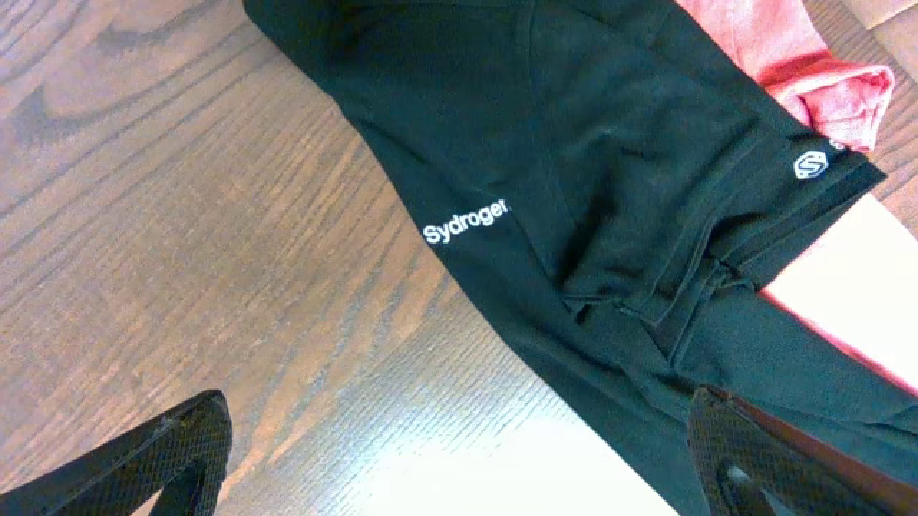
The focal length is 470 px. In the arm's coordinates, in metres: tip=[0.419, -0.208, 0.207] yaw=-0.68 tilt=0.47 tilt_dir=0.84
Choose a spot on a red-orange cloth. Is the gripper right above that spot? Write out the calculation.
Red-orange cloth: pixel (834, 92)
Spot straight below the gripper: (447, 323)
Error right in the picture ≈ 0.239 m
Error up in the picture ≈ 0.148 m
Picture right, in the arm's axes = (cos(yaw), sin(yaw)) = (cos(-0.68), sin(-0.68)) = (0.778, -0.629)
Picture up, in the arm's axes = (-sin(yaw), cos(yaw)) = (0.629, 0.778)
Move = error right × picture right + error up × picture up = 0.239 × (0.778, -0.629) + 0.148 × (0.629, 0.778) = (0.279, -0.035) m
Target = tip + move = (0.419, -0.208) + (0.279, -0.035) = (0.698, -0.243) m
Length of the move = √(0.279² + (-0.035)²) = 0.281 m
Lined up (within 0.02 m)? 0.281 ≥ 0.02, so no
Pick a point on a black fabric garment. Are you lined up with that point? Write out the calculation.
Black fabric garment: pixel (588, 152)
Spot straight below the gripper: (447, 323)
Error right in the picture ≈ 0.089 m
Error up in the picture ≈ 0.112 m
Picture right, in the arm's axes = (cos(yaw), sin(yaw)) = (cos(-0.68), sin(-0.68)) = (0.778, -0.629)
Picture up, in the arm's axes = (-sin(yaw), cos(yaw)) = (0.629, 0.778)
Move = error right × picture right + error up × picture up = 0.089 × (0.778, -0.629) + 0.112 × (0.629, 0.778) = (0.140, 0.031) m
Target = tip + move = (0.419, -0.208) + (0.140, 0.031) = (0.559, -0.177) m
Length of the move = √(0.140² + 0.031²) = 0.143 m
Lined up (within 0.02 m)? 0.143 ≥ 0.02, so no
